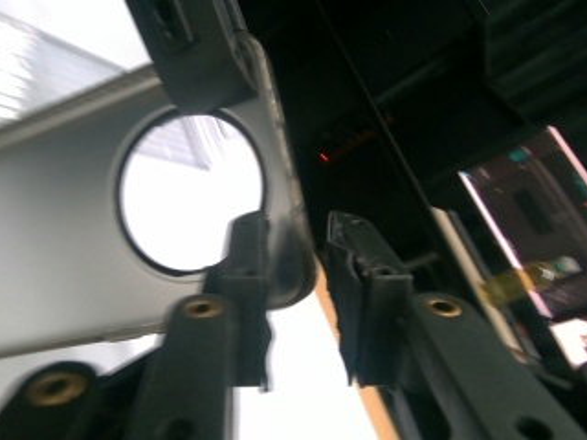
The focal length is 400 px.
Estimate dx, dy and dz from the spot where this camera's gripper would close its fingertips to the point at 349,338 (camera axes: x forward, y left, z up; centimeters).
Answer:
(-2.0, -1.3, -1.9)

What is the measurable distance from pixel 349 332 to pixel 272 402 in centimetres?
26.4

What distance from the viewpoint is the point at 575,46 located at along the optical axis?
6.715ft

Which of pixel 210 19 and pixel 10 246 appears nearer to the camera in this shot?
pixel 210 19

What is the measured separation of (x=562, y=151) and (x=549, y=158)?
44 millimetres

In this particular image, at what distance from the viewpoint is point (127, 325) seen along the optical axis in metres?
0.13

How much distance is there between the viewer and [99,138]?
138 millimetres

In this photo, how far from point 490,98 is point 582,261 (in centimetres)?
72.6

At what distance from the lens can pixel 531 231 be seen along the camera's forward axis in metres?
1.51

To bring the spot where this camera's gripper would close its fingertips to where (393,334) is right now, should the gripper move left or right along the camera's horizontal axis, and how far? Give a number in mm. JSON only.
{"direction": "right", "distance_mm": 21}

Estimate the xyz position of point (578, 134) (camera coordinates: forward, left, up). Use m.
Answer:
(2.058, -1.392, 0.419)

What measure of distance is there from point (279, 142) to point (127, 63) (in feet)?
1.05

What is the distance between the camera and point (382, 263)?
86mm

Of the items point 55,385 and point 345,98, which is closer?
point 55,385

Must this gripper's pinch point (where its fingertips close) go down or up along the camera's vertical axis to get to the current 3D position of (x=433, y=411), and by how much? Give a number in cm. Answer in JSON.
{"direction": "down", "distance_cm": 2.5}

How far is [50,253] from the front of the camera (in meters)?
0.15

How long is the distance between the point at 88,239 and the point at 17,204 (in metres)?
0.04

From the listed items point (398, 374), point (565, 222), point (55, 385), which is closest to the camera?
point (55, 385)

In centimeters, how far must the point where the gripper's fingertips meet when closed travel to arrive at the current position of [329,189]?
186.4

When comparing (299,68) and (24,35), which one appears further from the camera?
(299,68)

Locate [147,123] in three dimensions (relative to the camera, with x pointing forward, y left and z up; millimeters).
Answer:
(134, 51, 33)

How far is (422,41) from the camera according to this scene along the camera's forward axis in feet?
5.70

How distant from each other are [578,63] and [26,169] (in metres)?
2.54

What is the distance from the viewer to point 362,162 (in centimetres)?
192.2

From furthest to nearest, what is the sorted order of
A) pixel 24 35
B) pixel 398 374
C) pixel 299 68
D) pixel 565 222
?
pixel 299 68
pixel 565 222
pixel 24 35
pixel 398 374

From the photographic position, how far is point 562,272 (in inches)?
45.59

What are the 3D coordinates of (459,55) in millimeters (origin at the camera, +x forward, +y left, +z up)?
(1770, -709, 708)
